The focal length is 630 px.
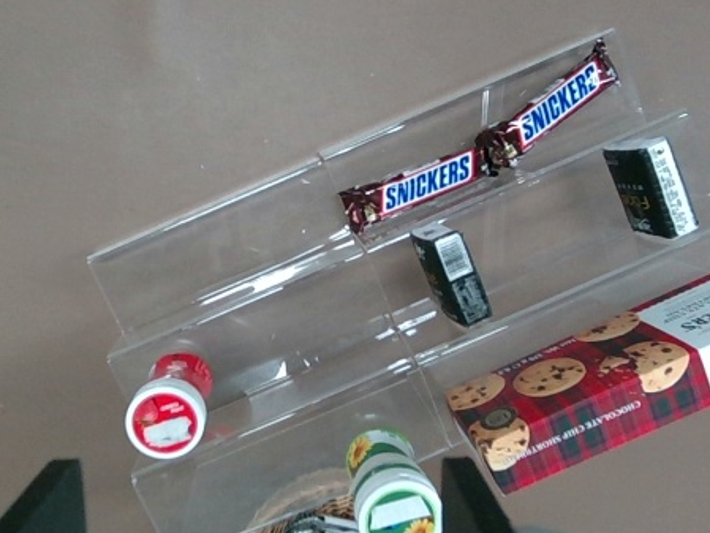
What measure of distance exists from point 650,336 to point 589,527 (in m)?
0.33

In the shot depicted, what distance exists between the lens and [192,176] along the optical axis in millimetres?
556

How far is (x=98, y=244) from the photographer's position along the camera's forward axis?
55.4cm

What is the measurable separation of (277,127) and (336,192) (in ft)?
0.26

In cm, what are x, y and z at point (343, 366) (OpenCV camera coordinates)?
(-1.1, 9.4, 59.5)

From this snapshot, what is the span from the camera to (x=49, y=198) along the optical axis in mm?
543

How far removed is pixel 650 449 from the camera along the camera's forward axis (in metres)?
0.65

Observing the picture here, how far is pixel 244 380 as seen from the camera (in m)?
0.59

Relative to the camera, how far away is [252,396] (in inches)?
23.26

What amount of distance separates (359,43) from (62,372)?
1.335 feet

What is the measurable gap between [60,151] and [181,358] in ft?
0.75

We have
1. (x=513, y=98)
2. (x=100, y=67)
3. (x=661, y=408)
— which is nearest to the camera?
(x=661, y=408)

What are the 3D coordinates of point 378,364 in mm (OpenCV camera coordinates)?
(21, 91, 587)

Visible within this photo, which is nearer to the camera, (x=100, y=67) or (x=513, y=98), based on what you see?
(x=100, y=67)

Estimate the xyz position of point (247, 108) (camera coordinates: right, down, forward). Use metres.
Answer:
(-0.097, -0.142, 0.554)

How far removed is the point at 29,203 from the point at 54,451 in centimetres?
23.4

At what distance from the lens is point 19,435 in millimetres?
574

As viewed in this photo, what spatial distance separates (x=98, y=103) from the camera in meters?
0.54

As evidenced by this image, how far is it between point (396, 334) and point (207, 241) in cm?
19.5

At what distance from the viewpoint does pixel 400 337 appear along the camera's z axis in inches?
23.24

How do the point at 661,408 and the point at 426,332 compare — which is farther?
the point at 426,332

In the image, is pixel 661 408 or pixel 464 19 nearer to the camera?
pixel 661 408

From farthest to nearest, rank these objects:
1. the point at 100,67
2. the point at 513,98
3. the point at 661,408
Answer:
1. the point at 513,98
2. the point at 100,67
3. the point at 661,408
